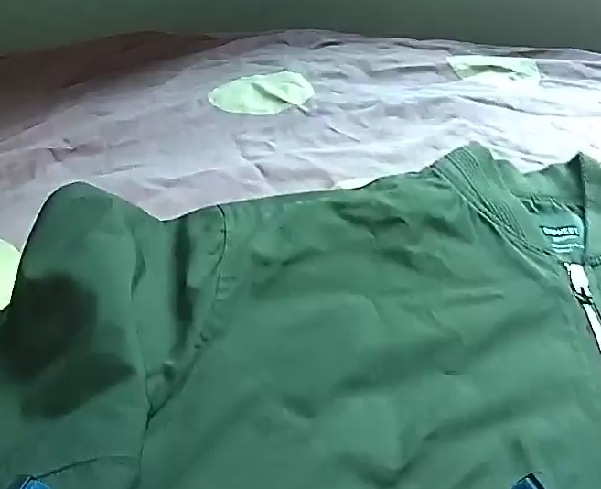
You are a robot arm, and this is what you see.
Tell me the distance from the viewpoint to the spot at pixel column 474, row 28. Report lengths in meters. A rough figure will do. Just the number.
0.74
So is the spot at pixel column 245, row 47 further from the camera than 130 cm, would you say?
no
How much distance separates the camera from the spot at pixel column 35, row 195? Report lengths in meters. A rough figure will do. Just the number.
0.41
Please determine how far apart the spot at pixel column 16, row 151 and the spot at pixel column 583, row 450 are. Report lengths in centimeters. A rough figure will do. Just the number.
50
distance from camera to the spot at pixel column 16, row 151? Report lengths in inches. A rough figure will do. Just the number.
19
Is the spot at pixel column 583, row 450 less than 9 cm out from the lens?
no
